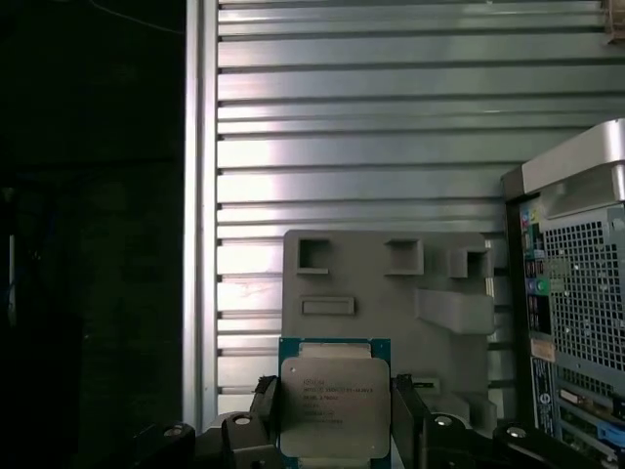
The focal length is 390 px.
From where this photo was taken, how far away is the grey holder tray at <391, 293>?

412 mm

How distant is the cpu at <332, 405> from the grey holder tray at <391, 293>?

274 mm

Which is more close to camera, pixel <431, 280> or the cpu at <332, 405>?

The cpu at <332, 405>

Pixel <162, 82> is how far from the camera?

1310 mm

